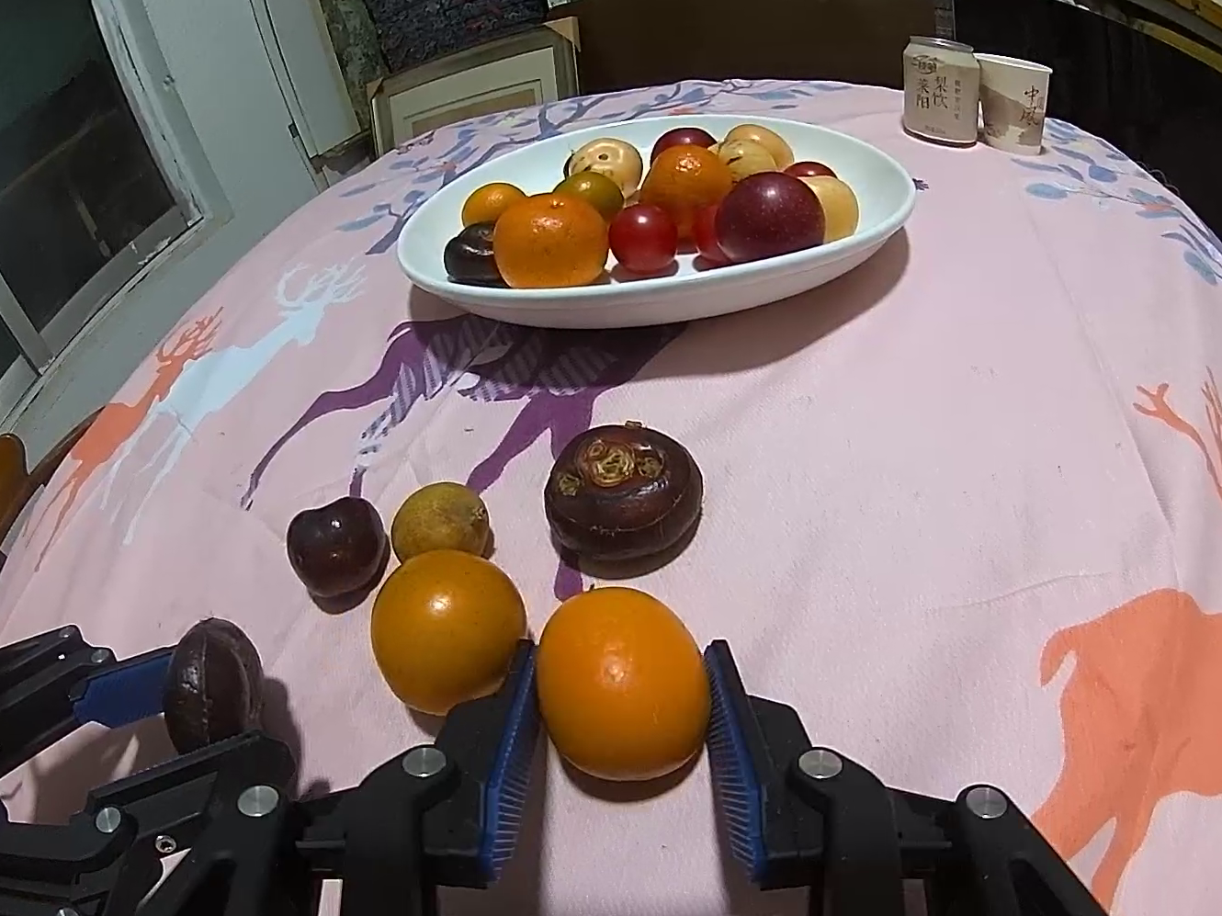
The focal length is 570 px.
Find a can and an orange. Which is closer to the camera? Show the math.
Can: pixel (934, 84), depth: about 29.1 cm
Orange: pixel (623, 682), depth: about 9.9 cm
Depths: 9.9 < 29.1
Answer: orange
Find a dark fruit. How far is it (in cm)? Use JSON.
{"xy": [771, 213], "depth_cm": 16.4}
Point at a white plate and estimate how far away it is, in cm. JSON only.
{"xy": [884, 188], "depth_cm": 21.9}
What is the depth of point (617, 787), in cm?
11.5
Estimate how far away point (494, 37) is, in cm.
104.3
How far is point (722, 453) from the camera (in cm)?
16.7
